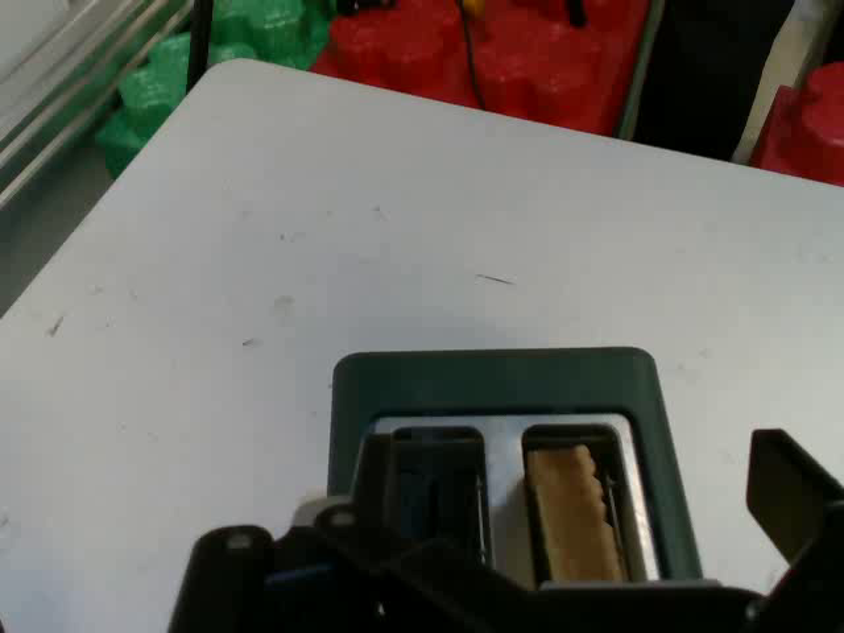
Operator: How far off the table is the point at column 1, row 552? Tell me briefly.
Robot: Its height is 0.0 centimeters.
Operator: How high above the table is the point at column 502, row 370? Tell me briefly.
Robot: Its height is 16.8 centimeters.
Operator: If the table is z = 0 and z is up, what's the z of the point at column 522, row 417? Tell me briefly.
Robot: Its height is 16.8 centimeters.
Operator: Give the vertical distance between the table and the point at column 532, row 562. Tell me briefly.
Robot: Its height is 16.8 centimeters.
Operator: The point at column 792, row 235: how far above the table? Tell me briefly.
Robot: Its height is 0.0 centimeters.
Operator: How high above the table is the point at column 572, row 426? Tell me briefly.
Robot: It's 16.6 centimeters up.
